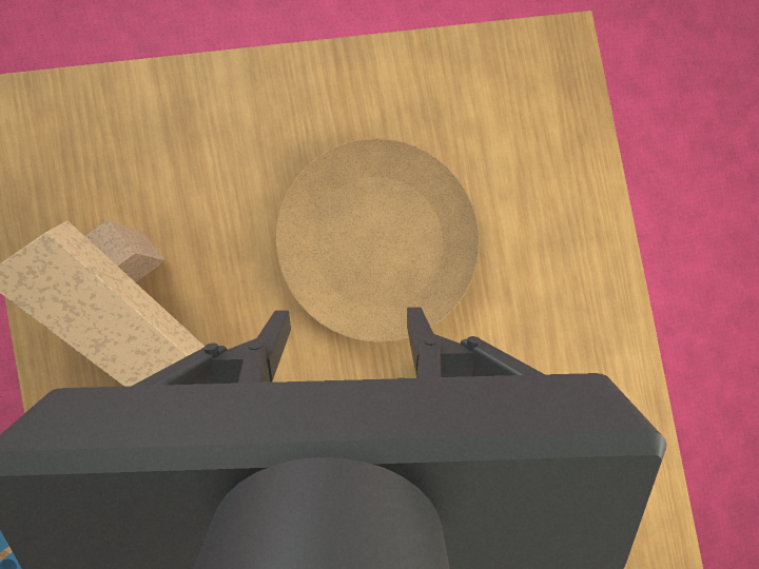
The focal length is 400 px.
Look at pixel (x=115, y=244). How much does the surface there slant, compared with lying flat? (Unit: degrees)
Around 0 deg.
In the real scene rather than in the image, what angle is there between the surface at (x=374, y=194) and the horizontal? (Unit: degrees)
Around 0 deg.
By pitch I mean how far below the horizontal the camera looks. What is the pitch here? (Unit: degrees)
Around 83 deg.
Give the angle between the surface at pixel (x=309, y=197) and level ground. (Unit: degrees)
Around 24 deg.
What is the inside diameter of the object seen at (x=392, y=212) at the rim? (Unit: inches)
Around 7.6 inches.
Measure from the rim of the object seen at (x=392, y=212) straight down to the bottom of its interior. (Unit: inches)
Around 0.6 inches.
